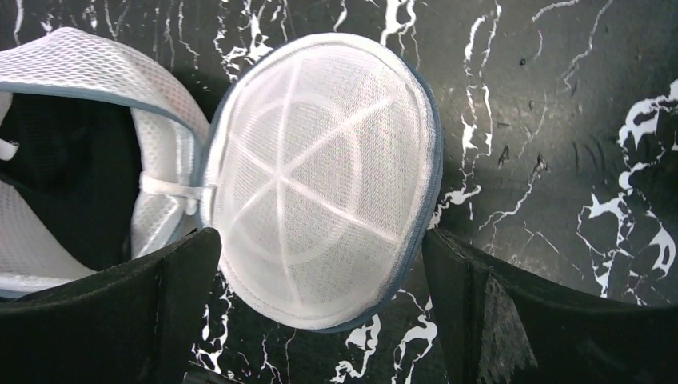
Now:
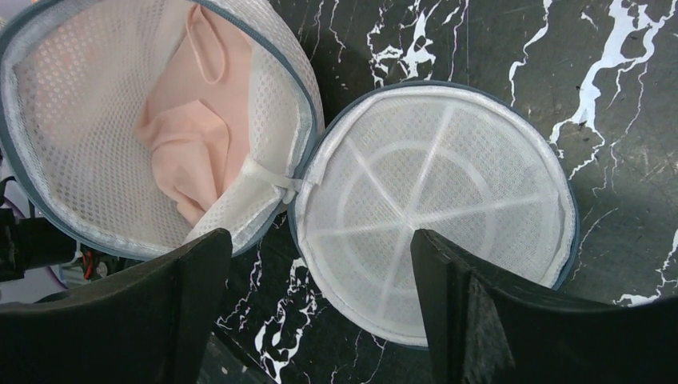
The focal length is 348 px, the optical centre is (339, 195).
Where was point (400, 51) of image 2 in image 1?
[245, 49]
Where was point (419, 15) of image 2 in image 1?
[251, 17]
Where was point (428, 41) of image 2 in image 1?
[264, 37]
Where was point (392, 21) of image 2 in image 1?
[231, 25]
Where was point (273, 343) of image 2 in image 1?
[204, 337]
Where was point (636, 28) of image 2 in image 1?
[400, 2]
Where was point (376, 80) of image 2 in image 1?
[232, 77]
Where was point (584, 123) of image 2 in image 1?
hidden
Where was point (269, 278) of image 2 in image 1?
hidden
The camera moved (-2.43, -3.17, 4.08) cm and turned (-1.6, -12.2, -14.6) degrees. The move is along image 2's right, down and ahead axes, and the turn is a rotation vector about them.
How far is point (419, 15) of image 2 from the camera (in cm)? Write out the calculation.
Same point in image 1: (251, 17)
Lens distortion: small
Corrected for the turn = (251, 17) rotated by (1.6, 12.2, 14.6) degrees = (374, 1)
Disparity in x = 374 - 419 = -45 px
Pixels from centre = 374 - 339 = 35 px
Depth = (focal length * move right - pixels from centre * move ahead) / disparity = (348 * (-2.43) - 35 * 4.08) / (-45) = (-845.64 - 142.8) / (-45) = -988.44 / (-45) = 22.0 cm
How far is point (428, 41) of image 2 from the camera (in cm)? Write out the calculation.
Same point in image 1: (264, 37)
Lens distortion: small
Corrected for the turn = (264, 37) rotated by (1.6, 12.2, 14.6) degrees = (381, 22)
Disparity in x = 381 - 428 = -47 px
Pixels from centre = 381 - 339 = 42 px
Depth = (focal length * move right - pixels from centre * move ahead) / disparity = (348 * (-2.43) - 42 * 4.08) / (-47) = (-845.64 - 171.36) / (-47) = -1017 / (-47) = 21.6 cm
